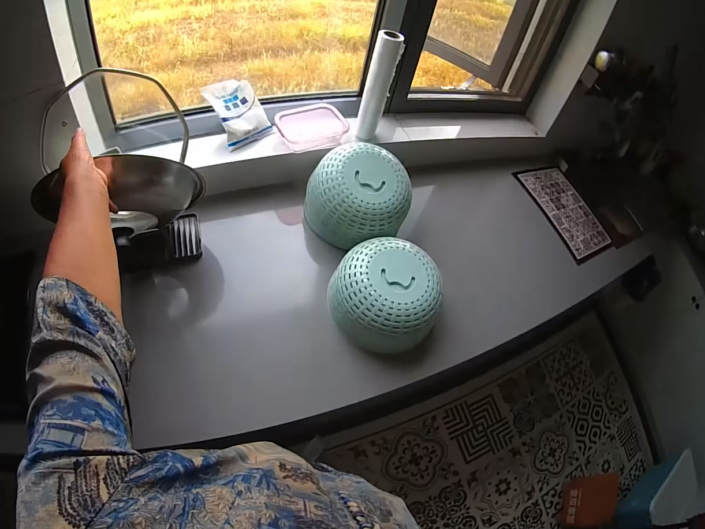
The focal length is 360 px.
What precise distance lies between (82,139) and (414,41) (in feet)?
2.569

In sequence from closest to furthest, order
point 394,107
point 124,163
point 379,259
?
1. point 124,163
2. point 379,259
3. point 394,107

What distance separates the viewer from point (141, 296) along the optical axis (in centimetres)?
69.1

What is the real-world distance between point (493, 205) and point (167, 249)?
1.408 m

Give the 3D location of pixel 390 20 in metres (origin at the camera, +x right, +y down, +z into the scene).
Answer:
(0.108, -0.601, 0.731)

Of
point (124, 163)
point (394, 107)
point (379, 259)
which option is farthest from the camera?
point (394, 107)

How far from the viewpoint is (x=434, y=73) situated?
3.948 m

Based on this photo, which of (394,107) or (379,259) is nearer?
(379,259)

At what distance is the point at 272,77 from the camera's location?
3.235 metres

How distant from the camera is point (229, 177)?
83.0 cm

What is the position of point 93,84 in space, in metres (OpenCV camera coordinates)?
(-0.556, -0.385, 0.545)

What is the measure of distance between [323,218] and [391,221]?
14.9cm

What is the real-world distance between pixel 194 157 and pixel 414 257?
531mm

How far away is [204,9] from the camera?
4550 millimetres

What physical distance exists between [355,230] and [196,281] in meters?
0.390

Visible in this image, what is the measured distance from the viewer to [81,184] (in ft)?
1.026

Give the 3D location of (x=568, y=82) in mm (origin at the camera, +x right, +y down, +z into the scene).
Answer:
(780, -616, 967)

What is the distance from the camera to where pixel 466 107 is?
3.754ft

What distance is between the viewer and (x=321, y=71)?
3.383 metres

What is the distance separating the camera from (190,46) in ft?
12.002

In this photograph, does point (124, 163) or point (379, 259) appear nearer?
point (124, 163)

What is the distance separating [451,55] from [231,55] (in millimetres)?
3689
